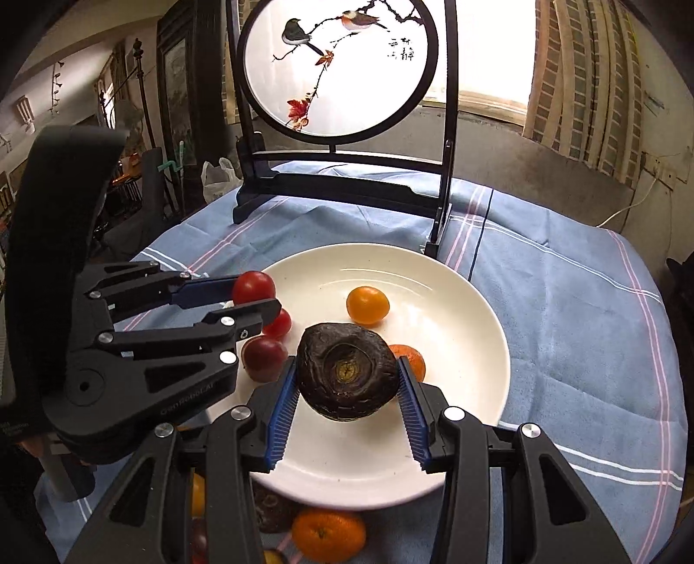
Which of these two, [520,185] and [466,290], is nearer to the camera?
[466,290]

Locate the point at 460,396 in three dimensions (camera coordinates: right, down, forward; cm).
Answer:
(8.8, 8.0, 18.8)

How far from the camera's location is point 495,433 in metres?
0.071

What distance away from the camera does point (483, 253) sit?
13.16 inches

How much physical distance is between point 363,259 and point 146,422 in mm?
260

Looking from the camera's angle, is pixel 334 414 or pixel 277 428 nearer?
pixel 277 428

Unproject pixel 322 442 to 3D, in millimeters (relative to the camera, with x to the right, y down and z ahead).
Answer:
(-19, 108, 175)

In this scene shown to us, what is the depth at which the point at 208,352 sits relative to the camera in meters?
0.105

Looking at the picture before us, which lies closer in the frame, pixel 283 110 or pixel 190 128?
pixel 283 110

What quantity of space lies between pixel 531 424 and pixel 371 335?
0.251 feet

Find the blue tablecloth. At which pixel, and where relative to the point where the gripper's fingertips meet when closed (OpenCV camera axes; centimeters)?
(564, 303), offset (27.0, -2.6, 12.6)

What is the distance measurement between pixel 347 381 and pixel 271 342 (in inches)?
4.46

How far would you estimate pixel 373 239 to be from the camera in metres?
0.372

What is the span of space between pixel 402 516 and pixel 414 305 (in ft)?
0.632

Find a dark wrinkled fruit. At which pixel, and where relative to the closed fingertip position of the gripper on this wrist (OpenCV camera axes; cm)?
(347, 377), offset (-0.1, -0.3, -2.4)

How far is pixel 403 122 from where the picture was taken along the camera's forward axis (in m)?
0.869

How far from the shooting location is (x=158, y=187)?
143.7 cm

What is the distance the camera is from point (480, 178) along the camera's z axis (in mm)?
860

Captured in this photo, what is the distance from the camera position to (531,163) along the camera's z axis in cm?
70.6
